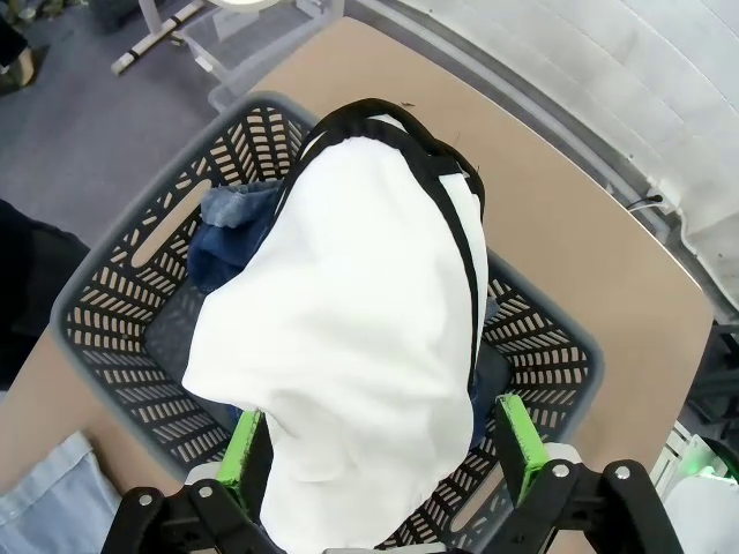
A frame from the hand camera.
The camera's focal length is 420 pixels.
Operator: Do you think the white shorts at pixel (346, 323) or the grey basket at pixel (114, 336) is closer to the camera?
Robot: That would be the white shorts.
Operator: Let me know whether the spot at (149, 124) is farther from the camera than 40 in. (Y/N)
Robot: Y.
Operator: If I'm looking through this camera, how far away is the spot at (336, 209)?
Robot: That's 18.4 cm.
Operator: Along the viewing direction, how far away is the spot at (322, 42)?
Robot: I'd estimate 42.5 cm.
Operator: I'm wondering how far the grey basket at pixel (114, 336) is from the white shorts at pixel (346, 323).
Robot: It comes to 22.4 cm.
